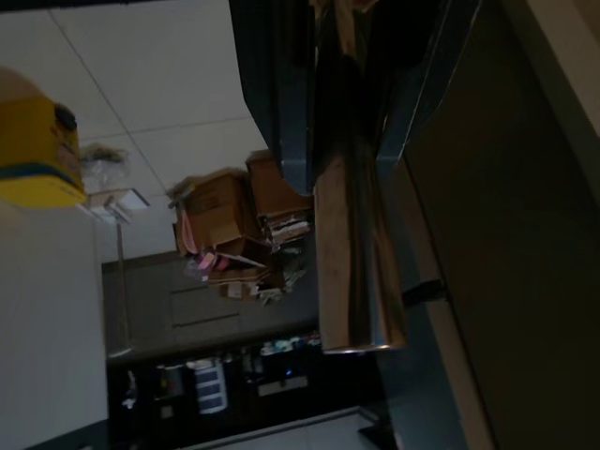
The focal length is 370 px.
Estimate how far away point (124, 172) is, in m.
1.28
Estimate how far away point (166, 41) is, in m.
0.90
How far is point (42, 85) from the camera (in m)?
0.94
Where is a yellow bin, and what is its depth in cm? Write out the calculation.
Position in the image: (40, 168)
Edges: (43, 97), (43, 207)
Apparent size = 207 - 97 = 110 px
Real size: about 29.4 cm
Distance = focal length * real size / apparent size = 370 * 29.4 / 110 = 98.9 cm
